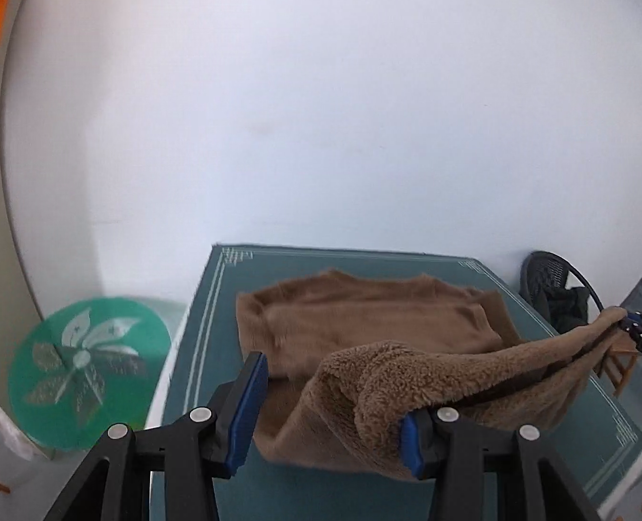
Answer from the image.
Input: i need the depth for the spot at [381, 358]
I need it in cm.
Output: Estimated at 10.0 cm.
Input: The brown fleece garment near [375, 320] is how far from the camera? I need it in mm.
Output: 456 mm from the camera.
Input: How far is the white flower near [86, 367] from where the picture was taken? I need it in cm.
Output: It's 46.3 cm away.
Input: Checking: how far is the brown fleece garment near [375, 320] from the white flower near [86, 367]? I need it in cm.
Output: Looks like 62.9 cm.
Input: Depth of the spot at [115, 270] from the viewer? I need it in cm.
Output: Its depth is about 74.5 cm.
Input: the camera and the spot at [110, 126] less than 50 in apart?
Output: Yep
